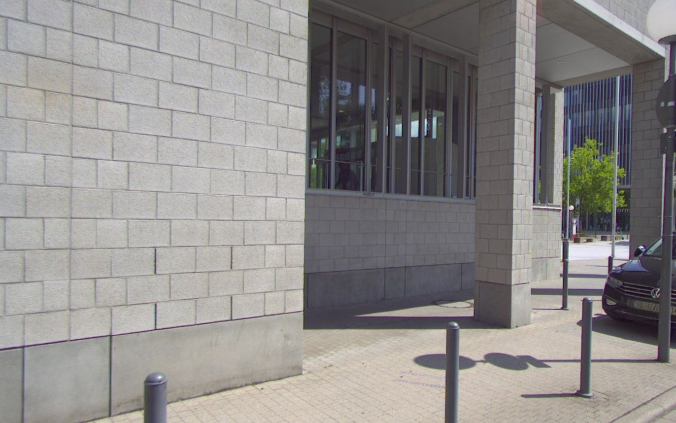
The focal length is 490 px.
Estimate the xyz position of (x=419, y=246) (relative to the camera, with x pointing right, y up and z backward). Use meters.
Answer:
(1.53, -0.63, -9.07)

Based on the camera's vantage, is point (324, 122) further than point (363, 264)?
Yes

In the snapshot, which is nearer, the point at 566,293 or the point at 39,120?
the point at 39,120

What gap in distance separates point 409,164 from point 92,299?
634 centimetres

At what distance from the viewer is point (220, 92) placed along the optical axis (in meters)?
4.06

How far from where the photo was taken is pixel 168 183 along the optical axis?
381 centimetres

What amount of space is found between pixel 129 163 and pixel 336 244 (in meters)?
4.61

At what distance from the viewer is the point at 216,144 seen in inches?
159

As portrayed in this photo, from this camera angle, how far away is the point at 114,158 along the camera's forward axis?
3603 mm

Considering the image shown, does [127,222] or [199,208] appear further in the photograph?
[199,208]

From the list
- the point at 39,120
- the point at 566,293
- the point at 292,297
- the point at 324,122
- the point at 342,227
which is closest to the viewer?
the point at 39,120

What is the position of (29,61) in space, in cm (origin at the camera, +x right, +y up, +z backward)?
(-197, 92, -333)

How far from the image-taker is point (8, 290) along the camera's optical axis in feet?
10.6

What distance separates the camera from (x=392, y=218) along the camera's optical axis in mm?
8662

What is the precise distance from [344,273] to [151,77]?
4906 millimetres

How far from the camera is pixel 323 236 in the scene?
779cm

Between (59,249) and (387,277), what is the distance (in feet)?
19.3

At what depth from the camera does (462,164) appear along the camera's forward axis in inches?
389

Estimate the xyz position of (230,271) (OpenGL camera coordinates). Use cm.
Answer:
(-88, -47, -409)

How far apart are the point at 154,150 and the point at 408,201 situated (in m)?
5.80

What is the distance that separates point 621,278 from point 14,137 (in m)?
7.20

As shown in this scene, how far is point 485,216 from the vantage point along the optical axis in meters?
6.87

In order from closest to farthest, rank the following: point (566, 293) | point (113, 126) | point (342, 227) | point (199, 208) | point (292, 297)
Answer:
point (113, 126), point (199, 208), point (292, 297), point (342, 227), point (566, 293)
